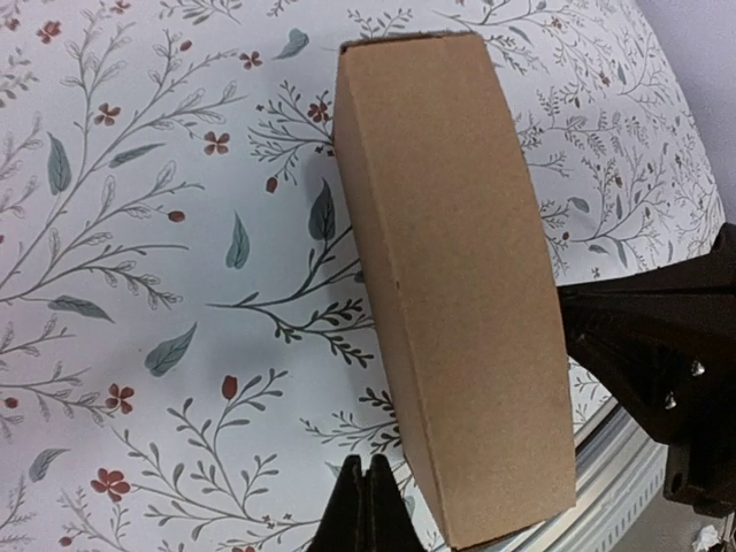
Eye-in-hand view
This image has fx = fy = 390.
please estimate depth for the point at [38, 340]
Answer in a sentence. As far as I can tell, the point at [38, 340] is 0.140 metres from the camera.
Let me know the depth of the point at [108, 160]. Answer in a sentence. The distance from the camera to the point at [108, 160] is 0.160 metres.
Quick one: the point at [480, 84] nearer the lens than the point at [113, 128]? yes
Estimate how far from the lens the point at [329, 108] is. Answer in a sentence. The depth of the point at [329, 108] is 0.204 metres.
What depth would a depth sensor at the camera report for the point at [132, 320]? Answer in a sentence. The point at [132, 320] is at a depth of 0.159 metres.
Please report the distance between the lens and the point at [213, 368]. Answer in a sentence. The distance from the camera to the point at [213, 368] is 0.170 metres.
